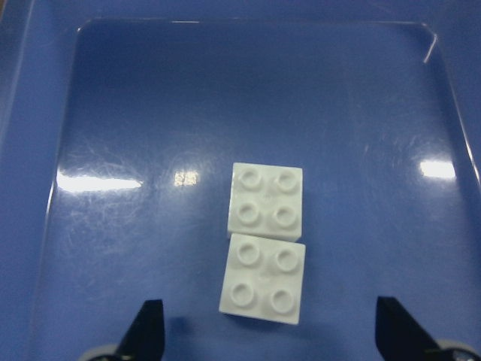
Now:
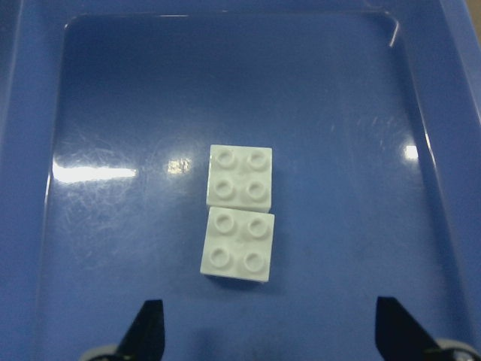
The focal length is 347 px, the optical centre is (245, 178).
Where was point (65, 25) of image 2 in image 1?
[78, 29]
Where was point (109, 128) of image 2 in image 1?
[120, 141]
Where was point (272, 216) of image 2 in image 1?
[303, 246]
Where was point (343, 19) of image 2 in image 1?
[376, 31]
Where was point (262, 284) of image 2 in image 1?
[290, 326]
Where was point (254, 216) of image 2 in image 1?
[282, 247]
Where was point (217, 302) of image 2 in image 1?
[236, 344]
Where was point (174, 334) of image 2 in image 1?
out of view
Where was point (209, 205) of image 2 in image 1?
[230, 232]
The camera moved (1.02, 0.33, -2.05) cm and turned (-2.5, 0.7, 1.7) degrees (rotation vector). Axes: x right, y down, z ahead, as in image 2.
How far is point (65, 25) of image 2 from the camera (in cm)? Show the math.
Same point in image 1: (78, 29)
Lens distortion: small
Corrected for the turn = (78, 29) rotated by (2.5, -0.7, -1.7) degrees = (65, 15)
Parallax in y = 15 - 25 = -10 px
Pixels from centre = 15 - 178 = -163 px
Depth = (focal length * move down - pixels from centre * move ahead) / parallax = (347 * 0.33 - (-163) * (-2.05)) / (-10) = (114.51 - 334.15) / (-10) = -219.64 / (-10) = 22.0 cm
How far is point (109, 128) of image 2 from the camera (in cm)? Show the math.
Same point in image 1: (120, 141)
Lens distortion: small
Corrected for the turn = (120, 141) rotated by (2.5, -0.7, -1.7) degrees = (113, 129)
Parallax in x = 113 - 109 = 4 px, too small to triangulate
Estimated depth: about 20.1 cm
